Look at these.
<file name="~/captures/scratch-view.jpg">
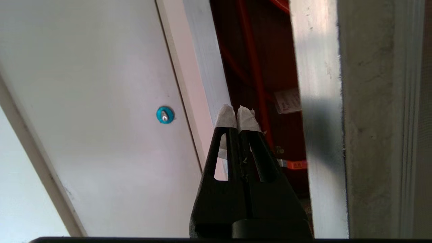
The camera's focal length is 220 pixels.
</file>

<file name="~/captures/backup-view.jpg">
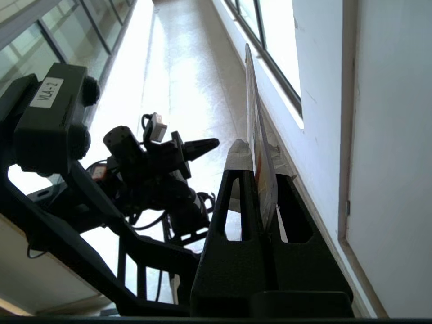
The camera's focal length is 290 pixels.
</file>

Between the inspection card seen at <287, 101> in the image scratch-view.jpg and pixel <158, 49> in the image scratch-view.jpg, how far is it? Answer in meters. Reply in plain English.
Roughly 0.370 meters in a straight line.

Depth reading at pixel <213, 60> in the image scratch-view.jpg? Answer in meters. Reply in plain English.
Depth: 0.347 meters.

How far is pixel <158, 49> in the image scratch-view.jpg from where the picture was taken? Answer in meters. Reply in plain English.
0.583 meters, roughly.

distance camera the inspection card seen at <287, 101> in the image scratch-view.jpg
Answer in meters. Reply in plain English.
The camera is 0.424 meters from the inspection card seen at <287, 101> in the image scratch-view.jpg.

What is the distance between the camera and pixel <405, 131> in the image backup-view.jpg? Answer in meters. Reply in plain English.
Estimated at 0.622 meters.

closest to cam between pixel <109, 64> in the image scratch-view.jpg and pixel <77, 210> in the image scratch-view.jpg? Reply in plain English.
Pixel <109, 64> in the image scratch-view.jpg is nearer the lens.

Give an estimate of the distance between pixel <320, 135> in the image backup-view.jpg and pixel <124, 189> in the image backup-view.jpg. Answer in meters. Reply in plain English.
That's roughly 0.833 meters.

